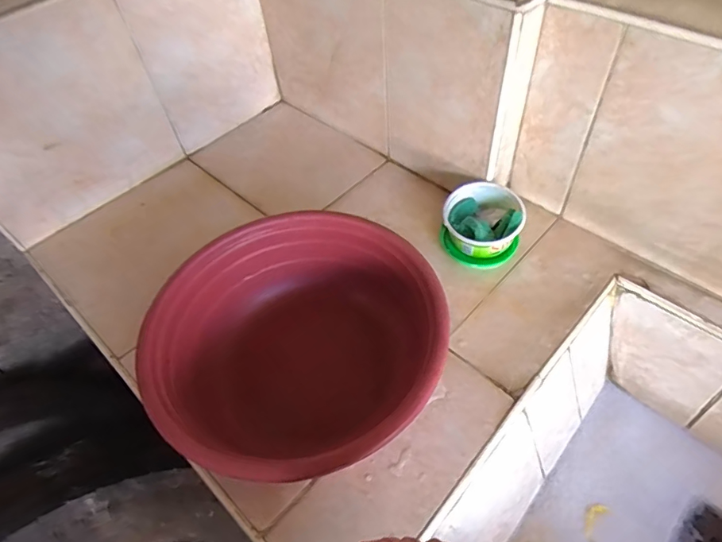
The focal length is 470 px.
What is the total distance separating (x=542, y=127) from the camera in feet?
2.169

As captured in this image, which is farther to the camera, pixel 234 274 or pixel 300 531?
pixel 234 274

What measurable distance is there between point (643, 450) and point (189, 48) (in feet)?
3.127

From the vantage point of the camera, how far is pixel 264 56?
3.054 ft

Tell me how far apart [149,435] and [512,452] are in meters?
0.622

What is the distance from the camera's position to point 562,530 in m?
0.616

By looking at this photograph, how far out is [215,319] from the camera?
60.3 centimetres

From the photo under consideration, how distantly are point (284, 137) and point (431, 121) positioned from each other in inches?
13.09

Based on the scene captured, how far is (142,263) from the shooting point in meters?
0.797

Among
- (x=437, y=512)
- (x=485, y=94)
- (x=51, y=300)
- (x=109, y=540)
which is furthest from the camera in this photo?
(x=51, y=300)

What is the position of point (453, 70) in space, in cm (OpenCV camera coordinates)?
(12.6, -27.1, 63.1)

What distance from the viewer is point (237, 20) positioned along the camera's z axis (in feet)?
2.787

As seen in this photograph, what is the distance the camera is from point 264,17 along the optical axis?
0.887 meters

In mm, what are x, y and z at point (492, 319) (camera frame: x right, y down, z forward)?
(179, 65, 635)

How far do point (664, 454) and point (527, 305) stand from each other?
0.304 meters

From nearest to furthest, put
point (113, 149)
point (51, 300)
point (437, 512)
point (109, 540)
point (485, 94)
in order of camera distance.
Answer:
1. point (437, 512)
2. point (485, 94)
3. point (109, 540)
4. point (113, 149)
5. point (51, 300)

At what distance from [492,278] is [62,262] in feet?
2.229

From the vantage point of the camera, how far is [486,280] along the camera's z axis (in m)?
0.673

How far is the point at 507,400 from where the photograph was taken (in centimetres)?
55.7

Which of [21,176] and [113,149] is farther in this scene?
[113,149]

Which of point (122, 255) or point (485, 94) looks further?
point (122, 255)

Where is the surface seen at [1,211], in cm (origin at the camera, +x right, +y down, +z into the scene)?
(-55.5, -9.2, 75.4)

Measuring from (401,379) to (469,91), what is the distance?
0.391 meters
